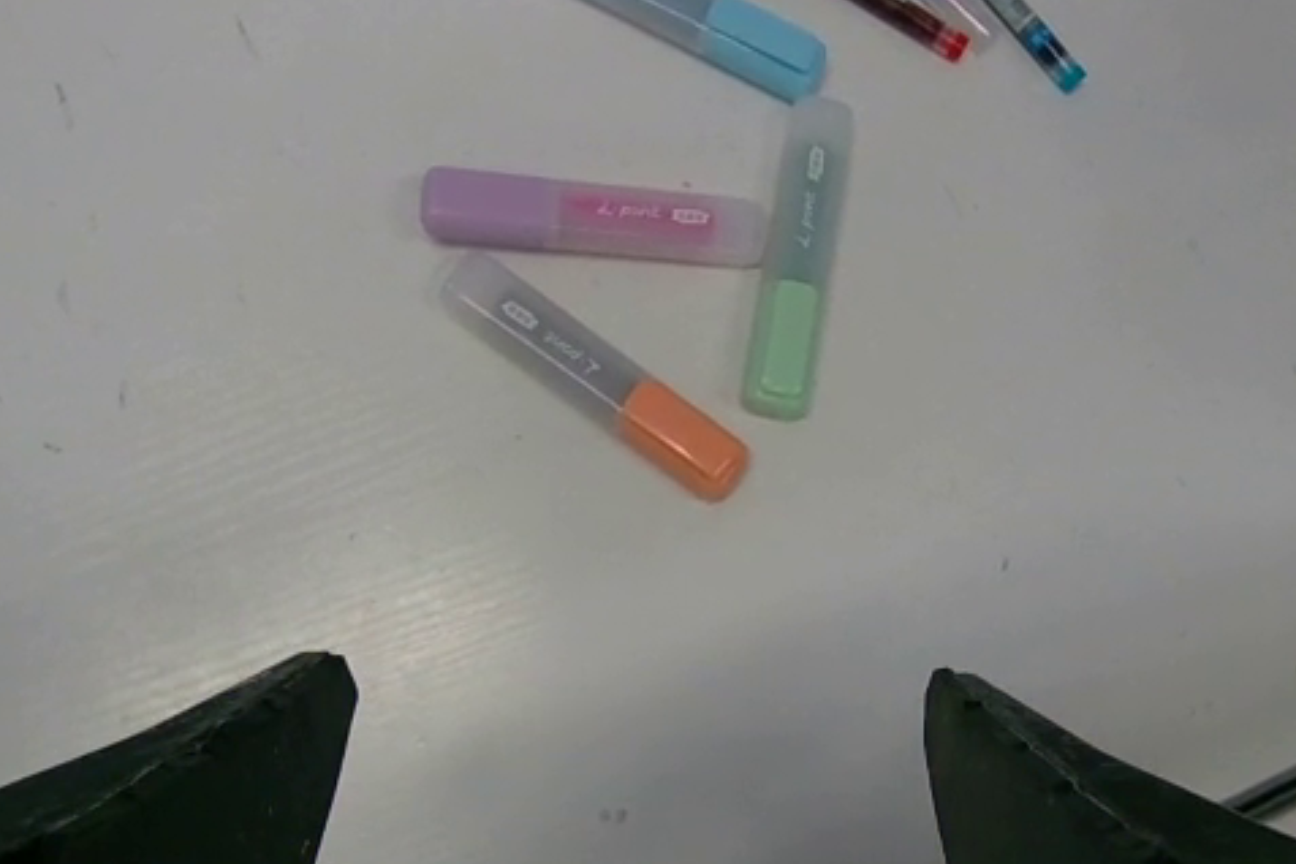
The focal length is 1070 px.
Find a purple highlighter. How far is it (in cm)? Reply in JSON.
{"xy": [490, 210], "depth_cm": 35.5}
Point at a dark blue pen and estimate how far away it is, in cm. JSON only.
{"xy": [1044, 47], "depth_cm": 40.4}
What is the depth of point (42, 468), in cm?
33.8
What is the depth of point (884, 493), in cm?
37.9
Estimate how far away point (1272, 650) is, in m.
0.394
